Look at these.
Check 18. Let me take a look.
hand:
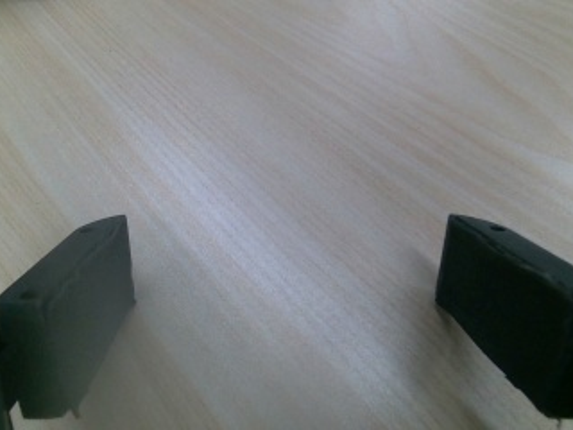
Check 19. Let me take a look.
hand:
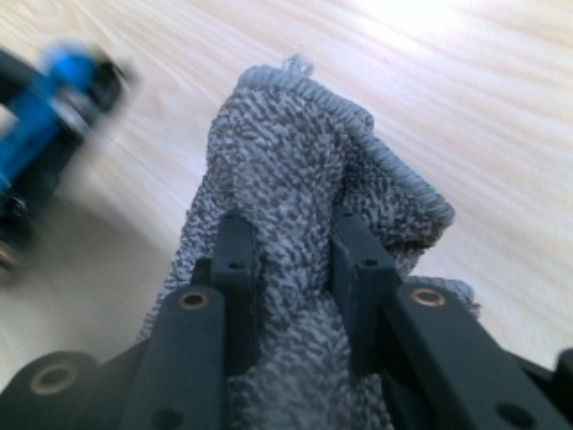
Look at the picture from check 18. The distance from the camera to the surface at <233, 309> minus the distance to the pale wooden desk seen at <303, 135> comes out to -2.9 cm.
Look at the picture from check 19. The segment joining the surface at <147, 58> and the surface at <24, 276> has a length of 15.5 cm.
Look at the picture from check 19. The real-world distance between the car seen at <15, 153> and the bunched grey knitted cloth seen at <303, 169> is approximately 10.6 cm.
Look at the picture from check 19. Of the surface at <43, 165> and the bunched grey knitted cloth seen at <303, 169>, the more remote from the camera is the surface at <43, 165>.
